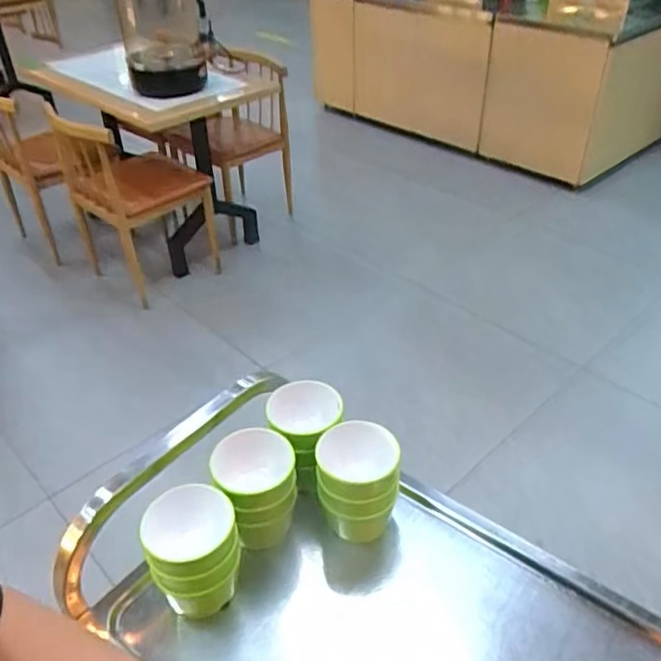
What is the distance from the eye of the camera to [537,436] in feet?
6.578

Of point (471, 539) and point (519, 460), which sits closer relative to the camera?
point (471, 539)

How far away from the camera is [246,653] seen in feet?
2.544

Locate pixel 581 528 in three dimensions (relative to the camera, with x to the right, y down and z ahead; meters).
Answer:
(0.697, 0.548, 1.745)

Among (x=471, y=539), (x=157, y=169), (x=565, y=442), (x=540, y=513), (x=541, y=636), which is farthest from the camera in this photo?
(x=157, y=169)

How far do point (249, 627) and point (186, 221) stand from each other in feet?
7.376

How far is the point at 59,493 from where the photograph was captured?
1943 mm

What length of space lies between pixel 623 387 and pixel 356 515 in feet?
5.218

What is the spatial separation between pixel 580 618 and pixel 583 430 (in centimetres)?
130.8

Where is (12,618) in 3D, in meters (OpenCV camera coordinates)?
(-0.185, 0.168, 0.367)

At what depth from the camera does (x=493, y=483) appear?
1897 millimetres

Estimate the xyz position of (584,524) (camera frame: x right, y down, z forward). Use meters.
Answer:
(0.708, 0.540, 1.753)

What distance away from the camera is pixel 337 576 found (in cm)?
85.7

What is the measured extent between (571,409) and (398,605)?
1439 mm

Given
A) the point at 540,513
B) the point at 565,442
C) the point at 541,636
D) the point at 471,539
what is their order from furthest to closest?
the point at 565,442 > the point at 540,513 > the point at 471,539 > the point at 541,636

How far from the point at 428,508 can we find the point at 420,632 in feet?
0.578

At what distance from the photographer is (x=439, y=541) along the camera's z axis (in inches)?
34.61

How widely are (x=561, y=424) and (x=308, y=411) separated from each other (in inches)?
53.01

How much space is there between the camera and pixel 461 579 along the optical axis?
0.836 m

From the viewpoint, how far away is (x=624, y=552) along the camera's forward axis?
1.686m

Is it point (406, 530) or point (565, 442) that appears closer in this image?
point (406, 530)

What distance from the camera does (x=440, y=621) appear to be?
0.794 metres

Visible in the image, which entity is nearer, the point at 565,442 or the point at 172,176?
the point at 565,442
